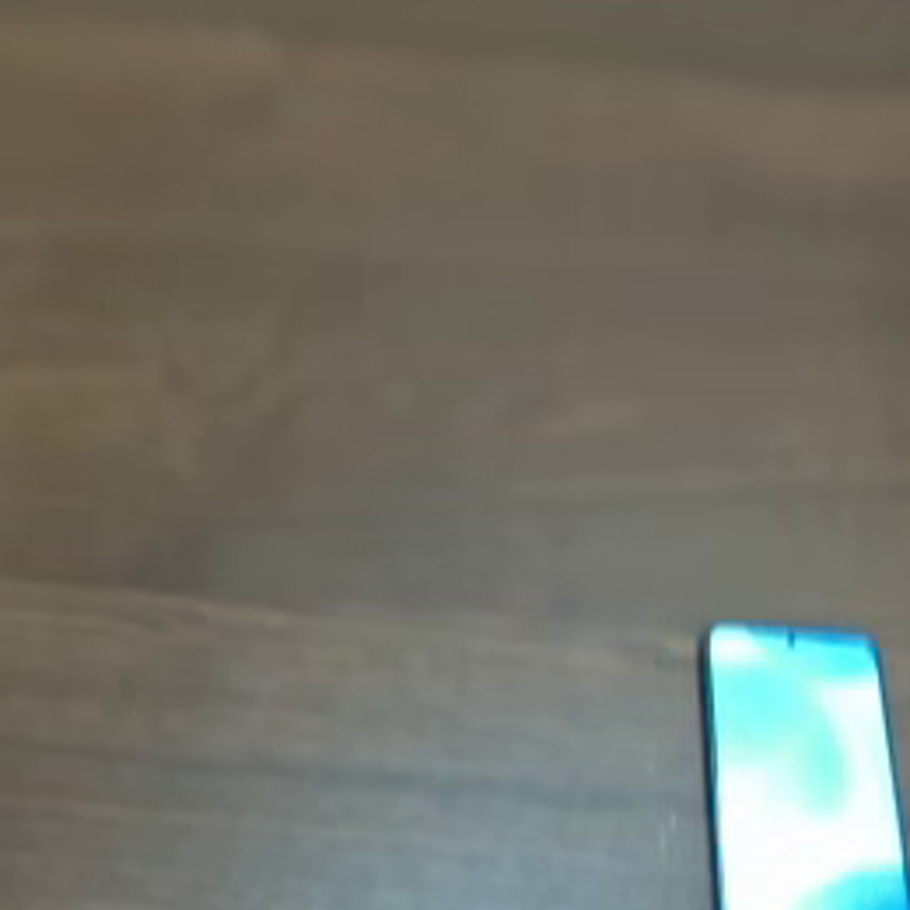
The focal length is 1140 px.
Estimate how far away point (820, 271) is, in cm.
59.4
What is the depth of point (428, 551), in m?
0.51
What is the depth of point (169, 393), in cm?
54.7
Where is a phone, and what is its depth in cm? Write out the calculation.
Location: (803, 796)
Edge pixels: (711, 827), (899, 815)
Size in pixels = sqrt((899 - 711)^2 + (827 - 815)^2) = 188 px
Actual size: about 7.8 cm
Distance from the camera = focal length * actual size / size in pixels = 1140 * 7.8 / 188 = 47.3 cm
